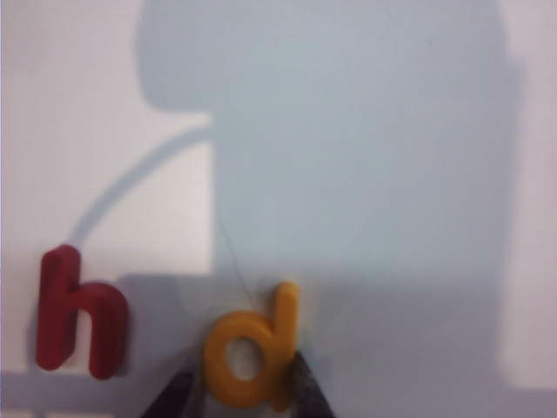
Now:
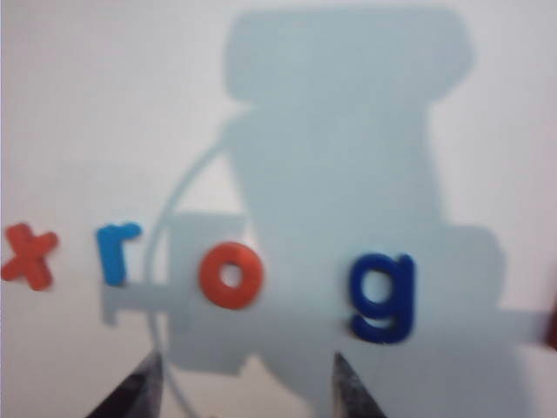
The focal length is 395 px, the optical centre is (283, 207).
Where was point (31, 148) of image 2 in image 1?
out of view
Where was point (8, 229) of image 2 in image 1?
out of view
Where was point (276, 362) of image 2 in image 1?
out of view
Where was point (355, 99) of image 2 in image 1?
out of view
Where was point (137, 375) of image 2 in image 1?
on the gripper
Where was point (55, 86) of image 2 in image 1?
out of view
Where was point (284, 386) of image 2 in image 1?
out of view
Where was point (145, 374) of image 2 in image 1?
on the gripper
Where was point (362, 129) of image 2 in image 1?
out of view
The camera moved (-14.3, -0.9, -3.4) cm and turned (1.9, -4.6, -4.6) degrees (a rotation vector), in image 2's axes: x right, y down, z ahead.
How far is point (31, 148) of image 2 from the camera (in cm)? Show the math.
Match in image 1: out of view, so can't triangulate
Estimated depth ~ 15.8 cm
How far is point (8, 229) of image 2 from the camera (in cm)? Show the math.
Match in image 1: out of view, so can't triangulate
Estimated depth ~ 16.0 cm
